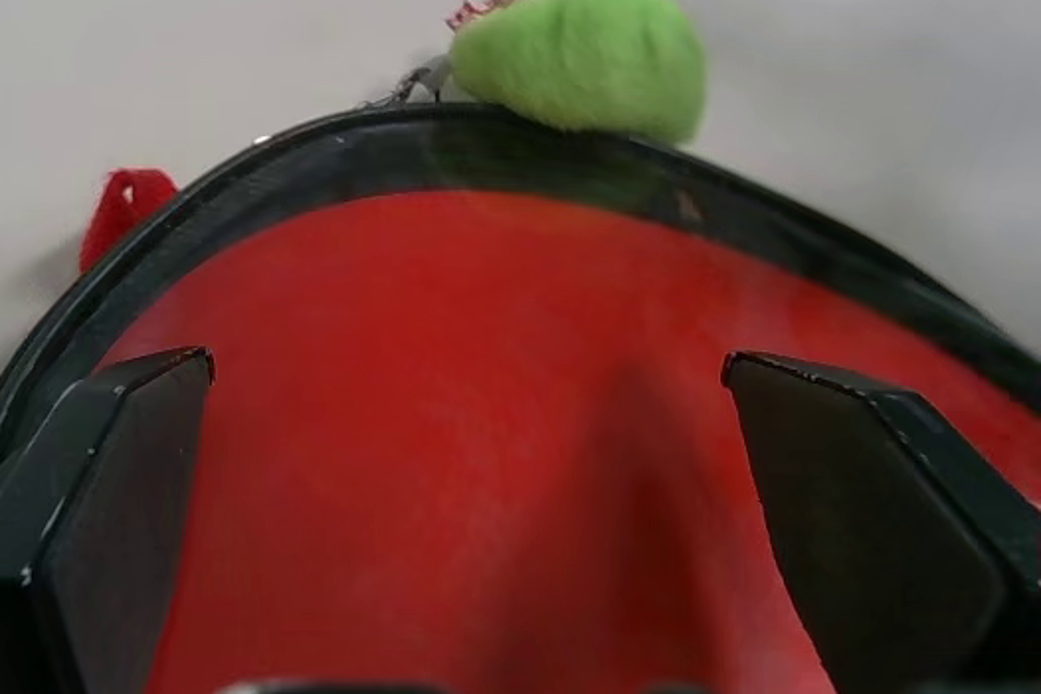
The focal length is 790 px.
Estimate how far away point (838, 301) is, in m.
0.151
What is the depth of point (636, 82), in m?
0.151
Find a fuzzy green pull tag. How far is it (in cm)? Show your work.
Location: (584, 54)
Edges: (457, 33), (708, 70)
Size in pixels = √((708 − 457)² + (70 − 33)²) = 254 px
Real size ≈ 5.2 cm
Distance = focal length × real size / size in pixels = 790 × 5.2 / 254 = 16.2 cm
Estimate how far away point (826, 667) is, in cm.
7.7
